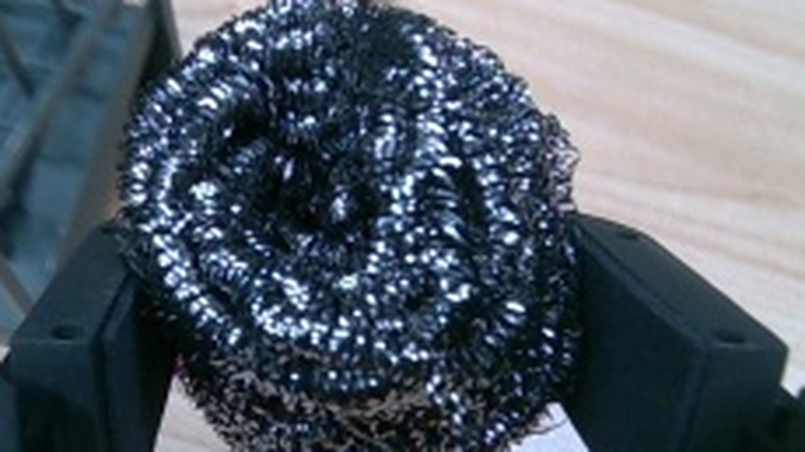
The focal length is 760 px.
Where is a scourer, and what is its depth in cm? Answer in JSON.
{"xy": [348, 169], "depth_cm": 8.6}
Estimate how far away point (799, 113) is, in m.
0.218
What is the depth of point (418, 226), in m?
0.082
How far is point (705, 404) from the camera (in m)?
0.073
